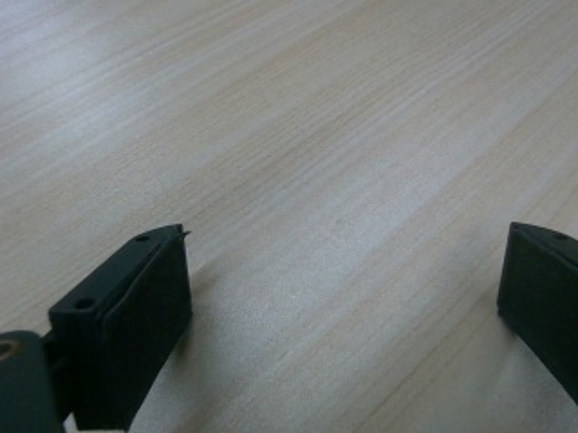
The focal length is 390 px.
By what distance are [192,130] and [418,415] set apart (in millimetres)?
109

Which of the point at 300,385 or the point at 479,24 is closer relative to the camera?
the point at 300,385

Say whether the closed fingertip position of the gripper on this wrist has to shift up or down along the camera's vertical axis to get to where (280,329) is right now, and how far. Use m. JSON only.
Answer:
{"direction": "down", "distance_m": 0.022}

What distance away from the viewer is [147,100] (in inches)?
5.63

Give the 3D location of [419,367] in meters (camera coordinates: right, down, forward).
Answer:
(0.033, 0.038, 0.097)

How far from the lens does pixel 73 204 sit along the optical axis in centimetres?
12.3

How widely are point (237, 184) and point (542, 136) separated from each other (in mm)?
104

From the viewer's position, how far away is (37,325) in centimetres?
10.7

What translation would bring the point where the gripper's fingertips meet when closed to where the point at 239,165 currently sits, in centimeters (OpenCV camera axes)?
(-3.2, -2.4, 1.5)

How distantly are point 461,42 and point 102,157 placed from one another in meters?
0.140

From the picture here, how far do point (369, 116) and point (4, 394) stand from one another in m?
0.120

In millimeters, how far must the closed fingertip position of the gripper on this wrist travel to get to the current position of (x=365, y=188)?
20

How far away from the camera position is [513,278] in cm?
8.2

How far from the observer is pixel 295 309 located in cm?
10.5

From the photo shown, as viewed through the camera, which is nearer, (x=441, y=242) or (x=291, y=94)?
(x=441, y=242)

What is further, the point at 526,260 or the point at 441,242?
the point at 441,242

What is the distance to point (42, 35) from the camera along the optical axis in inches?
6.39

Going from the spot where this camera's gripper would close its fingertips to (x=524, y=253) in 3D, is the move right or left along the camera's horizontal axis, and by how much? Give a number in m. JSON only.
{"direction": "right", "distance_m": 0.032}

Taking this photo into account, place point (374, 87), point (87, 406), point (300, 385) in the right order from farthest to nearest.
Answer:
point (374, 87)
point (300, 385)
point (87, 406)

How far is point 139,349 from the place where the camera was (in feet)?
0.229

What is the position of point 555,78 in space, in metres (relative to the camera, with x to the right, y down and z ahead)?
(0.100, -0.052, 0.140)

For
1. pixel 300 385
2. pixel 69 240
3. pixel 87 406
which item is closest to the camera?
pixel 87 406

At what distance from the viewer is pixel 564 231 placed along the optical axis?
0.365ft

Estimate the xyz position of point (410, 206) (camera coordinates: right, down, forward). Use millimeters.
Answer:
(37, -3, 118)

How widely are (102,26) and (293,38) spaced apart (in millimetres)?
79

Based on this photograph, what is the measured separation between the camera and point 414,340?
10.0cm

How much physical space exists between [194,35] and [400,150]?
0.096 m
